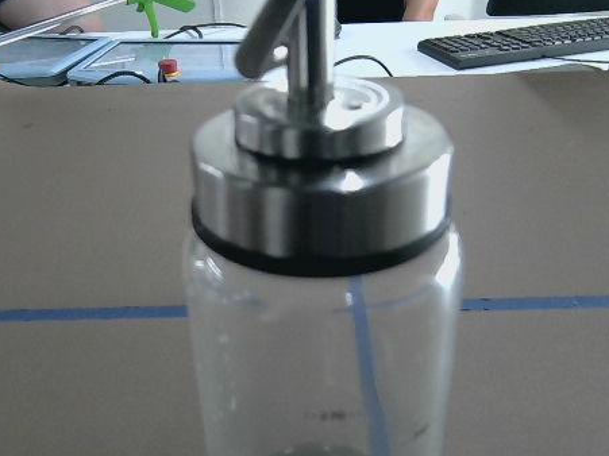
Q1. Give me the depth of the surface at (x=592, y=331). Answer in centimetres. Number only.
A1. 32.7

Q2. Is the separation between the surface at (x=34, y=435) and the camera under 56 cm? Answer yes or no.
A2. Yes

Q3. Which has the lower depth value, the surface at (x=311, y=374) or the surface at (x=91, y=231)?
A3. surface at (x=311, y=374)

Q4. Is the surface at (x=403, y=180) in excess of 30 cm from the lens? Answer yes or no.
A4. No

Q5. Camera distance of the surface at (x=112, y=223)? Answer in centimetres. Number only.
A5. 42.2

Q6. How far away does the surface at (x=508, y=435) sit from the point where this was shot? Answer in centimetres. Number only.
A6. 26.8

